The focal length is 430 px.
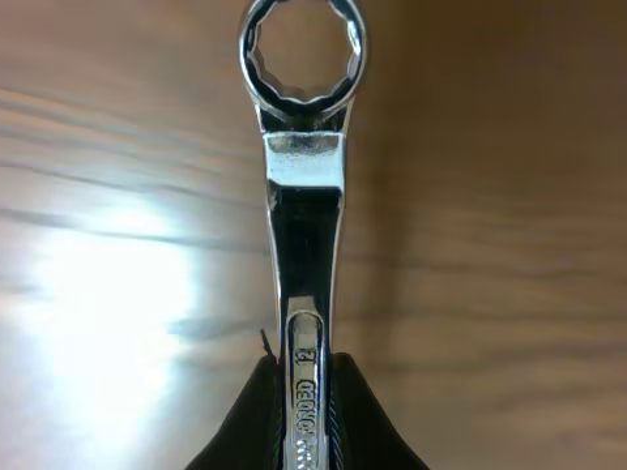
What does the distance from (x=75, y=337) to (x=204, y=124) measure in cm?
8.9

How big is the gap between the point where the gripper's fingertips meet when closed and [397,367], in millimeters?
70

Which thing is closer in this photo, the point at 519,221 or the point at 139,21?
the point at 139,21

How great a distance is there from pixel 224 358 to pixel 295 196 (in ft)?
0.315

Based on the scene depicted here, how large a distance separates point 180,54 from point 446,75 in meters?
0.072

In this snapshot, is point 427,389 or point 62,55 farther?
point 427,389

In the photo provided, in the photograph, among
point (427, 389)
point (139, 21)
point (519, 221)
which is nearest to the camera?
point (139, 21)

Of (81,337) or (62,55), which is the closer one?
(62,55)

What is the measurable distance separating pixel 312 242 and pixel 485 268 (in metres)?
0.085

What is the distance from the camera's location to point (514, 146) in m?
0.125

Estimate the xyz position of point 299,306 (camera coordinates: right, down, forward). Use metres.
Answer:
(-0.003, 0.013, 0.080)

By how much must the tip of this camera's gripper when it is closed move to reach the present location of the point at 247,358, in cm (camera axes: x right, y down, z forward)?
(-2.0, 1.0, 5.6)

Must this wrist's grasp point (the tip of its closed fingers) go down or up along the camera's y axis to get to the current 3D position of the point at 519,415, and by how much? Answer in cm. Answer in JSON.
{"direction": "down", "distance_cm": 3.6}

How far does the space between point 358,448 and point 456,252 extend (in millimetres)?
91

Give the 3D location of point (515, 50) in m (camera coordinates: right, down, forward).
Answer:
(0.054, -0.050, 0.115)

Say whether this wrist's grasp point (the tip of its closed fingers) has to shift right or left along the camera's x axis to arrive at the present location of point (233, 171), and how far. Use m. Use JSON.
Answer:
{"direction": "left", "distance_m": 0.021}

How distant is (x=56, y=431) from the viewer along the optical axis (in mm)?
161

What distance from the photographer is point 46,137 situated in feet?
0.389

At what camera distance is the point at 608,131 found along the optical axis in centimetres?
12.4

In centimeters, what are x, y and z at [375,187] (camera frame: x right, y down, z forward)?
(1.9, -1.4, 12.8)

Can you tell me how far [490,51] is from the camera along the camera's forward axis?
115 millimetres

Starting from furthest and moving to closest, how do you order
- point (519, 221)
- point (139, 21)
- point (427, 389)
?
point (427, 389)
point (519, 221)
point (139, 21)

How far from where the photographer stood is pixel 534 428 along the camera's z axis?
16.9cm

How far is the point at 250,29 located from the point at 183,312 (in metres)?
0.091

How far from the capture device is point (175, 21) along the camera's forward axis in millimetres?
109

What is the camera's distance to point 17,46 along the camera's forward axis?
109 mm

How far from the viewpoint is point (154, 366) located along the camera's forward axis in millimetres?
151
